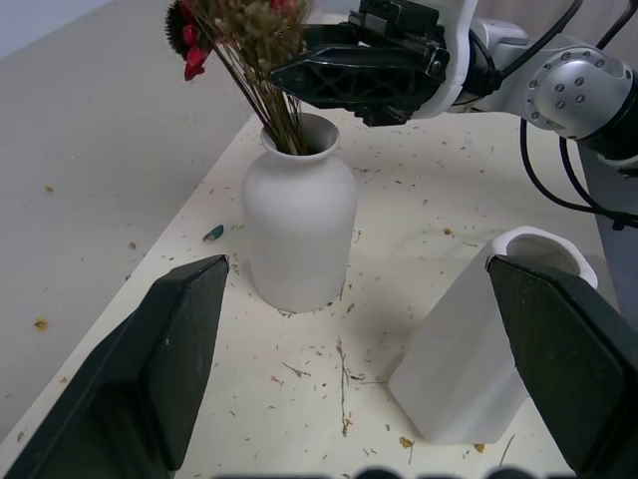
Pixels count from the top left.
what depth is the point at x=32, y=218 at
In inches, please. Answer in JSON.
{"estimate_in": 13.7}
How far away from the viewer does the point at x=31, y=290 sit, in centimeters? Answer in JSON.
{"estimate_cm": 29.8}
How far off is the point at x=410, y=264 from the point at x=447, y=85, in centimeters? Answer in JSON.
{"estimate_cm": 16.9}
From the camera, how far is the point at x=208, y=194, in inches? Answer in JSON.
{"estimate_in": 14.9}
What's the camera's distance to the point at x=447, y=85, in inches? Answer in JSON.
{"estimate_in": 7.6}
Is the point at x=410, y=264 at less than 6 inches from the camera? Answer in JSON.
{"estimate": false}
